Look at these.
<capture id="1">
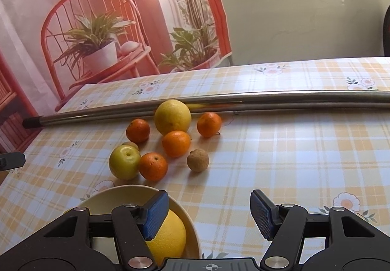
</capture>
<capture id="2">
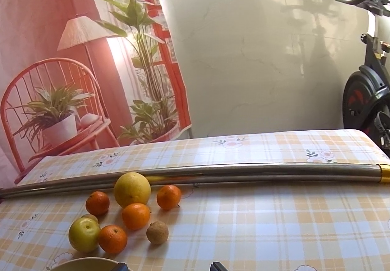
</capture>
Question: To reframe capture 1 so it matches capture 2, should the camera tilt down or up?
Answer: up

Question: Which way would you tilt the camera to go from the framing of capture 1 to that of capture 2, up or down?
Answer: up

